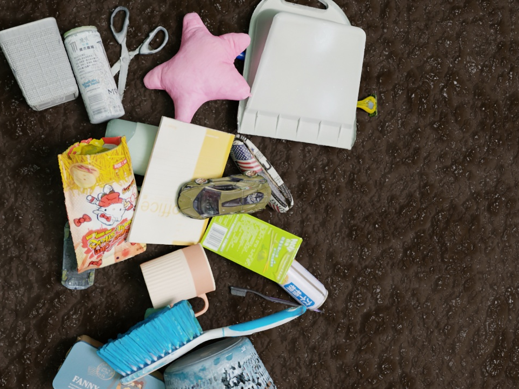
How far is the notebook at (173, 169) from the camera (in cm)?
80.9
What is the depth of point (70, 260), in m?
0.80
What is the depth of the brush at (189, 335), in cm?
76.4
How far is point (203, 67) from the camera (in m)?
0.80
